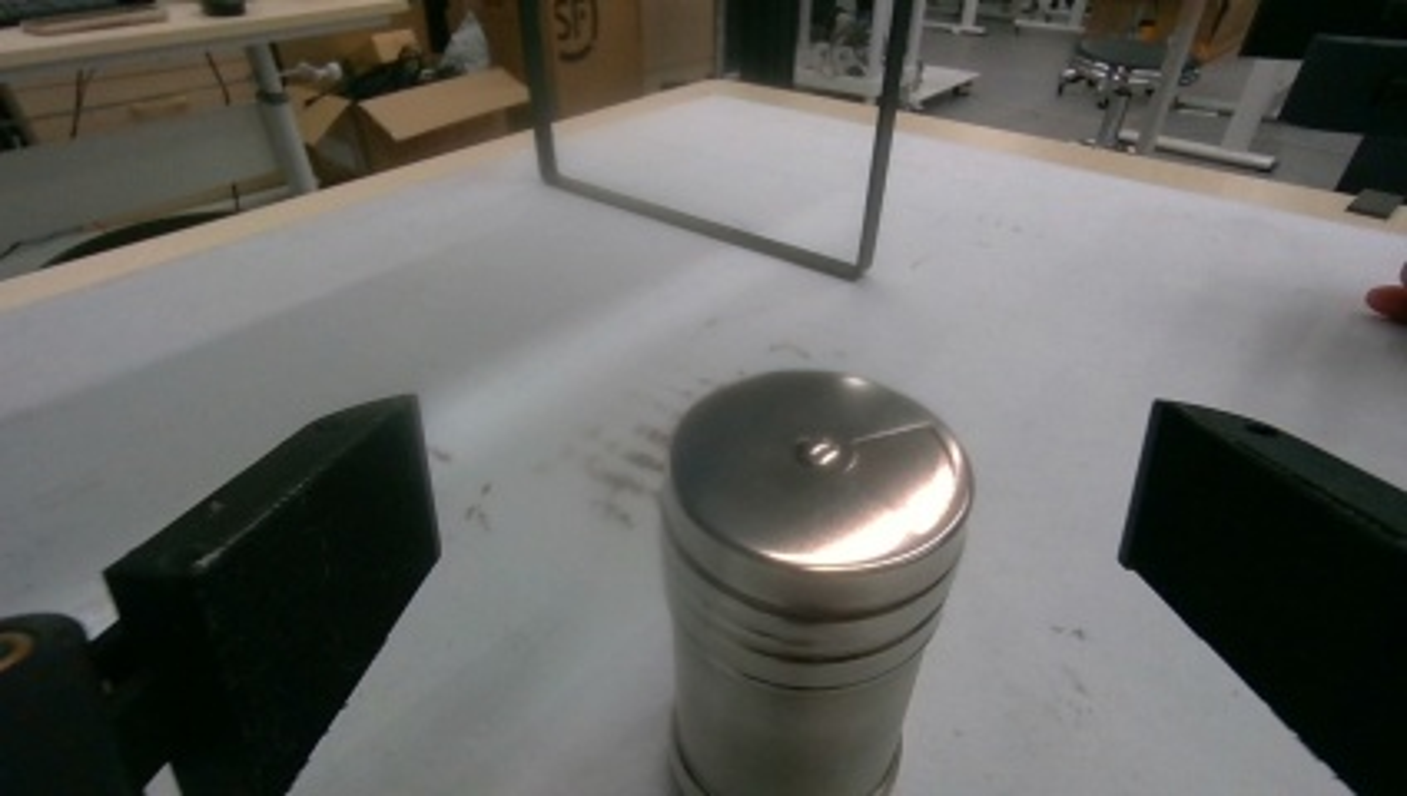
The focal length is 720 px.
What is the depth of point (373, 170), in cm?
201.9
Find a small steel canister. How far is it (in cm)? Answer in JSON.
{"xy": [814, 582], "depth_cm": 8.0}
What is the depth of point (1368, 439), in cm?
22.4
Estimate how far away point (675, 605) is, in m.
0.099
